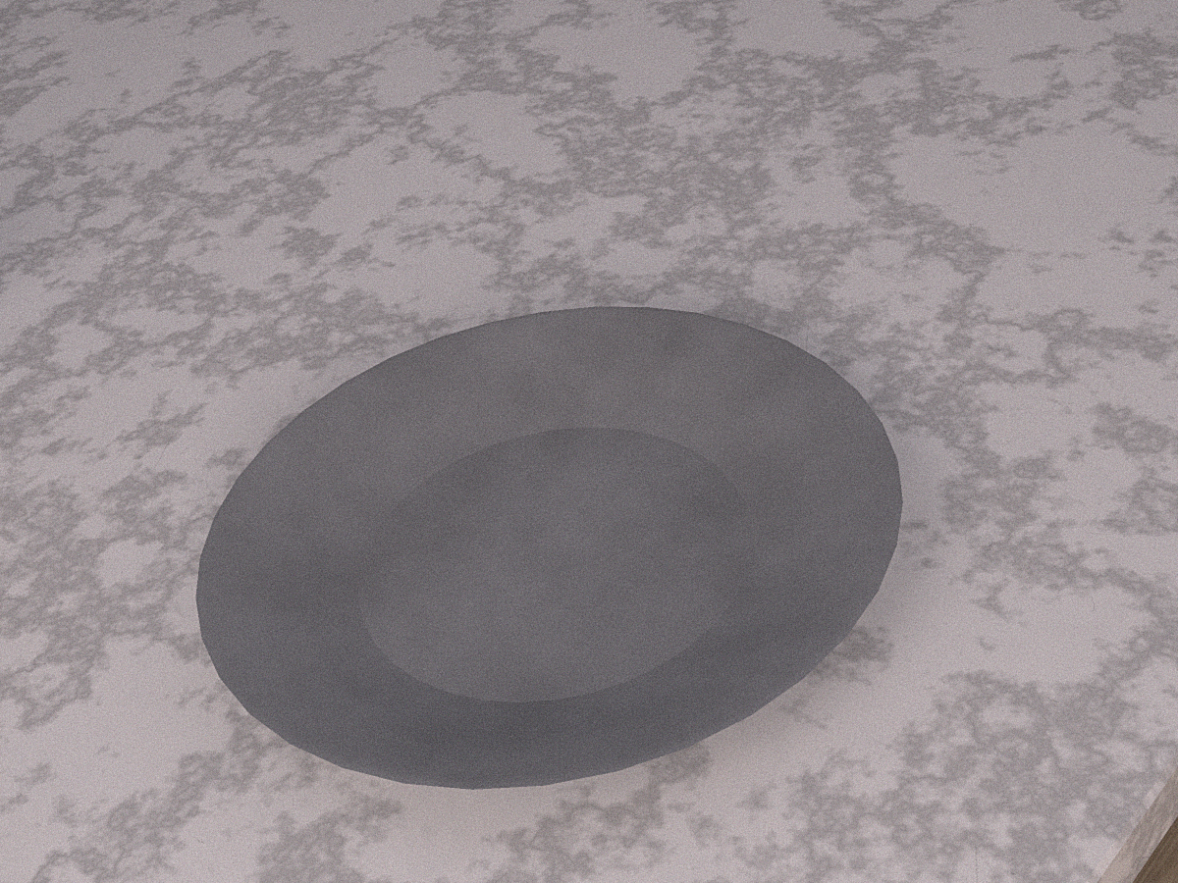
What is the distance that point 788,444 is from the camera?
1.999ft

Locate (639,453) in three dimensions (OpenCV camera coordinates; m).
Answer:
(0.019, 0.005, 0.632)

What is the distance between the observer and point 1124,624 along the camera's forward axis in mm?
533

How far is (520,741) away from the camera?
518 millimetres

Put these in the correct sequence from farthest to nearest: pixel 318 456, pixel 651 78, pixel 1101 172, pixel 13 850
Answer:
1. pixel 651 78
2. pixel 1101 172
3. pixel 318 456
4. pixel 13 850

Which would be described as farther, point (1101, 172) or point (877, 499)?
point (1101, 172)

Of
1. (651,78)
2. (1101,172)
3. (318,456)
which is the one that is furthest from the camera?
(651,78)

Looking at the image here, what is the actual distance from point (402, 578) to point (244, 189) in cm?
33.2

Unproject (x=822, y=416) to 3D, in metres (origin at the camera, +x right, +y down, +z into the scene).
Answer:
(0.085, -0.009, 0.608)

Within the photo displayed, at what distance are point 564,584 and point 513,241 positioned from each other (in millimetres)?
240

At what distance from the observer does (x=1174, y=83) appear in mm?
790

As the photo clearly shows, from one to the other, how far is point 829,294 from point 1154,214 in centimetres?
14.3

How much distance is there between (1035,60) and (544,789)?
49.0 centimetres

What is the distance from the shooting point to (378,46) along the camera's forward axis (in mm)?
967

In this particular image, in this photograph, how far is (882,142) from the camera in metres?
0.79

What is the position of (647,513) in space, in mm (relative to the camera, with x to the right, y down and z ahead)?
(21, 26, 605)

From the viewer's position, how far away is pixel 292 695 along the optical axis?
21.30 inches

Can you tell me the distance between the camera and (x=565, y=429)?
2.137ft

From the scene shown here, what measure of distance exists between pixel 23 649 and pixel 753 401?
283 mm

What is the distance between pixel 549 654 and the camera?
21.93 inches

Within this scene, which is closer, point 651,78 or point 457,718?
point 457,718

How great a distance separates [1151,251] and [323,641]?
1.219 feet

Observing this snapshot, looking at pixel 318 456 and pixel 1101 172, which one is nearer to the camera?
pixel 318 456
